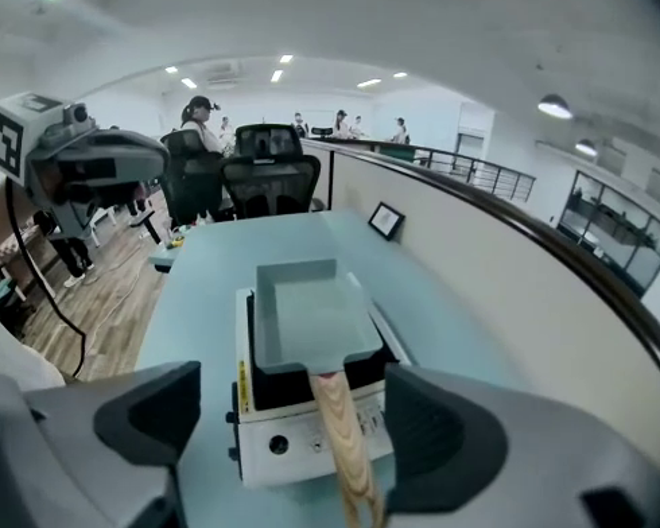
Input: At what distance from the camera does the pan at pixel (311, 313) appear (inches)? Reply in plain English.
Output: The distance from the camera to the pan at pixel (311, 313) is 13.1 inches.
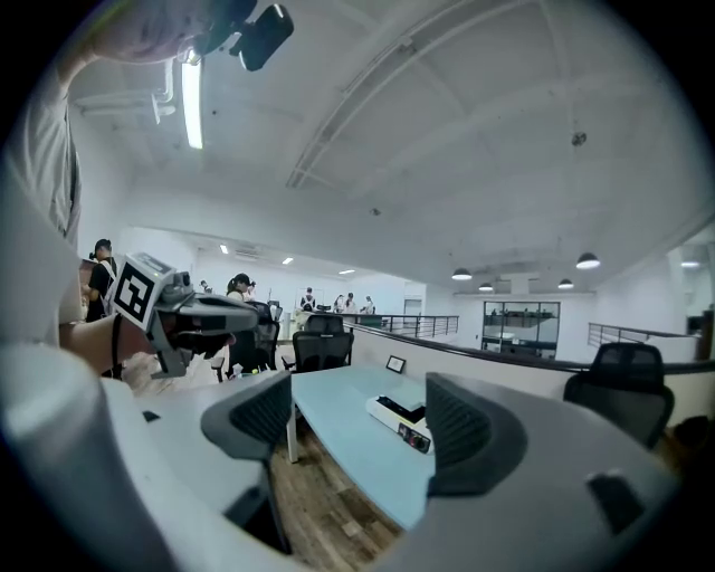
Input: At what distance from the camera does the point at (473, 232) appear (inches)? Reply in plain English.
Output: The distance from the camera to the point at (473, 232) is 155.2 inches.
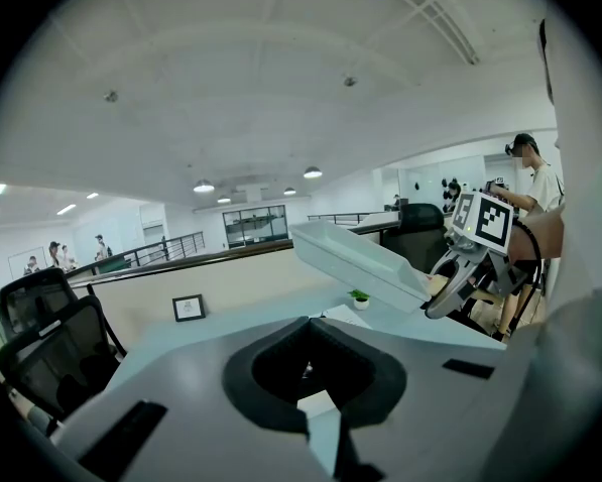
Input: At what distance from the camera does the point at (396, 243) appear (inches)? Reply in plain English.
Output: The distance from the camera to the point at (396, 243) is 32.0 inches.
